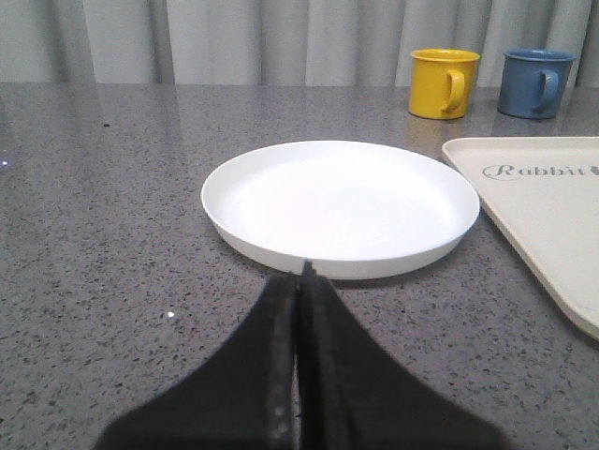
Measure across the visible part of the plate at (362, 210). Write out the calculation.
Actual size ≈ 17.0 cm
Edge pixels: (205, 210), (478, 210)
Size in the image = 478 - 205 = 273 px
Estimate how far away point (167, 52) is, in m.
0.703
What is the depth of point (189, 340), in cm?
20.9
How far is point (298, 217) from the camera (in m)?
0.314
